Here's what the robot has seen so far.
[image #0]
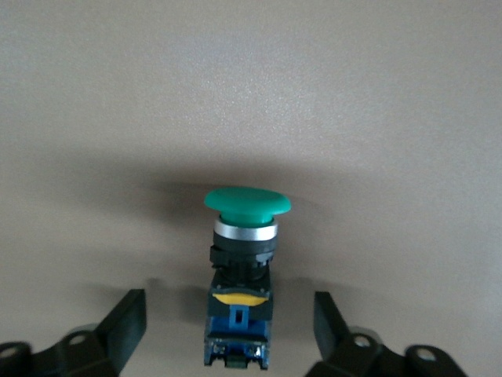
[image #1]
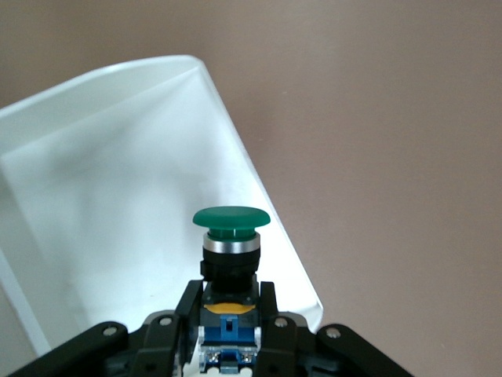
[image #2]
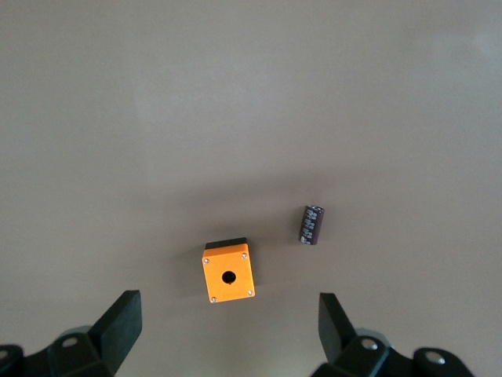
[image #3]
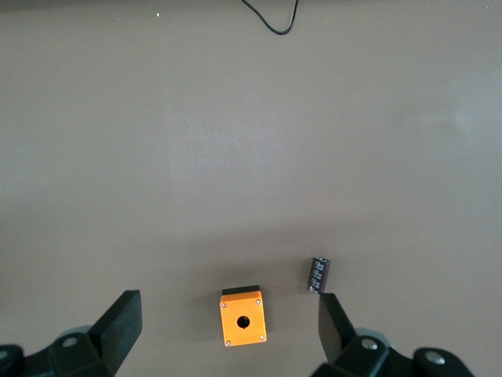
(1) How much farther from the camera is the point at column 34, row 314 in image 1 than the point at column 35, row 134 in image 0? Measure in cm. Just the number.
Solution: 12.6
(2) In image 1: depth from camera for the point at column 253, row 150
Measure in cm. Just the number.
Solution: 35.1
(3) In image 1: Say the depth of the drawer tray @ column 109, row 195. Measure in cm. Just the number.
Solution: 28.3
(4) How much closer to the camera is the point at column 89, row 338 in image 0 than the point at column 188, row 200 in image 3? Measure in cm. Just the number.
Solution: 45.5
